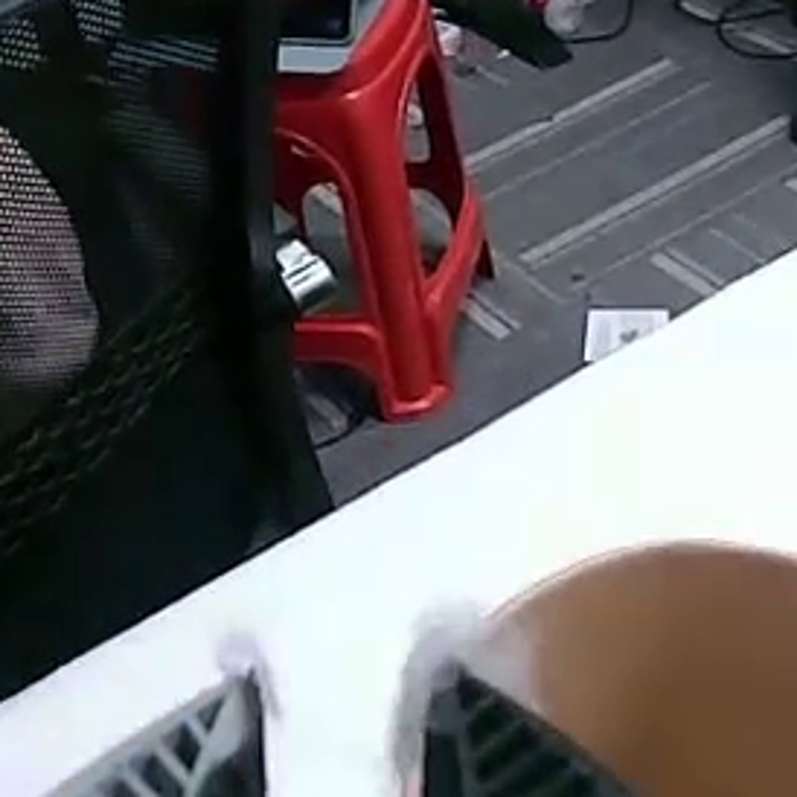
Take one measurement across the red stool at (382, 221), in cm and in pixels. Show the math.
Real span ≈ 38.8 cm
Endpoints: (362, 37), (405, 416)
Span in the image = √((405 - 362)² + (416 - 37)²) = 381 px
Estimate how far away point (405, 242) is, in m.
1.279
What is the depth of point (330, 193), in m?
1.444
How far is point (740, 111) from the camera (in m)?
1.659
